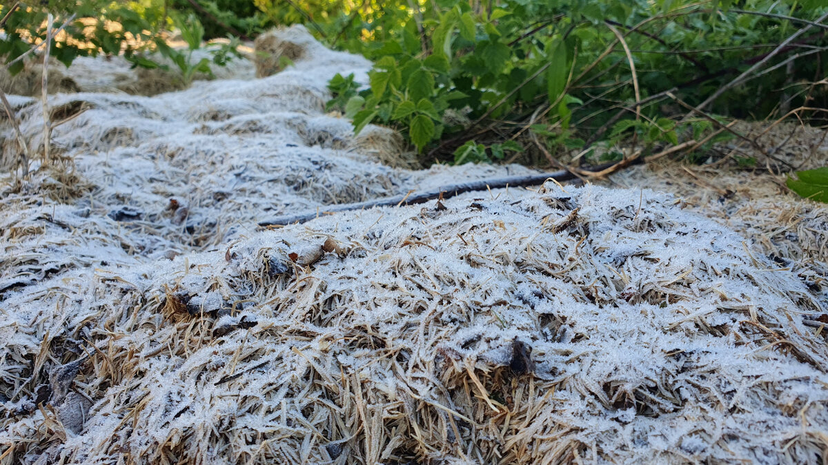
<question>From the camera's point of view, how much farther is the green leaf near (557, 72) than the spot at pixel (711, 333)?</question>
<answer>approx. 0.573 metres</answer>
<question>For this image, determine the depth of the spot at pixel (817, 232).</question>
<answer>approx. 0.860 metres</answer>
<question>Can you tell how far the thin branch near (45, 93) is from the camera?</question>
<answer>approx. 1.002 metres</answer>
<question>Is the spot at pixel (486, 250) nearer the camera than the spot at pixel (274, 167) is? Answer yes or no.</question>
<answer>yes</answer>
